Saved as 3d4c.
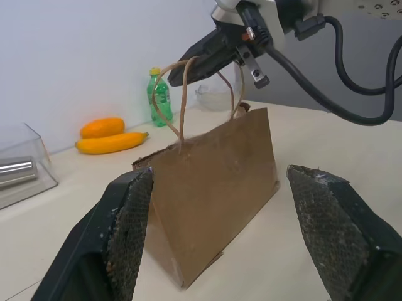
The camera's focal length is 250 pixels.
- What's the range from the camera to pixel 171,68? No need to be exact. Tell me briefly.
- Estimated at 10 inches.
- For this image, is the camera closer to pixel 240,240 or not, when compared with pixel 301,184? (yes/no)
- no
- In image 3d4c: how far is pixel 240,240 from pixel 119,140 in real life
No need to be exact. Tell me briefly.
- roughly 16 inches
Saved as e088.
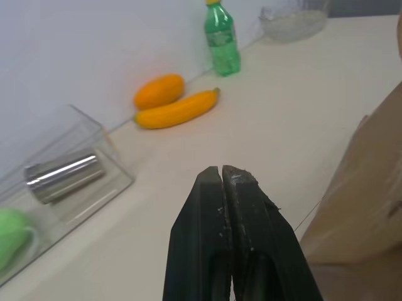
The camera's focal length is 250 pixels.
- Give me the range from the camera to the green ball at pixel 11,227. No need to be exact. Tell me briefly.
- 12 inches.
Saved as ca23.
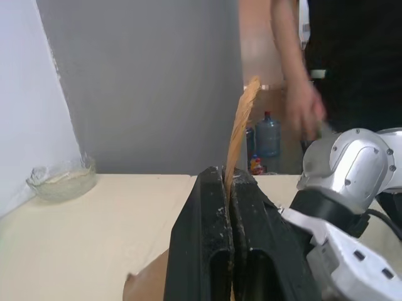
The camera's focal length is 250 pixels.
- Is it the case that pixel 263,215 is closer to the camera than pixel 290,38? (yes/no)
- yes
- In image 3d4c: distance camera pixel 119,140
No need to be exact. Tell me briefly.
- 23 inches, roughly.
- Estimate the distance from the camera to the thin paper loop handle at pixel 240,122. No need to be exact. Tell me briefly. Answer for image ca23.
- It's roughly 3 inches from the lens.
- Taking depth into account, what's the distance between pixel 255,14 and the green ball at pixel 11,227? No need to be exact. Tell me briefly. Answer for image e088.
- ~27 inches
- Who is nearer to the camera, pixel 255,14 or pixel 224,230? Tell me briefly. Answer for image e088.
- Closer: pixel 224,230
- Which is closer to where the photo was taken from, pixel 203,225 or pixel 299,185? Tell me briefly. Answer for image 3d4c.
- It looks like pixel 299,185 is nearer.
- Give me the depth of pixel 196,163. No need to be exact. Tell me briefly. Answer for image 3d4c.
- It's roughly 10 inches from the lens.
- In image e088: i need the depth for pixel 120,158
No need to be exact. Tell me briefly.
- It's roughly 16 inches from the lens.
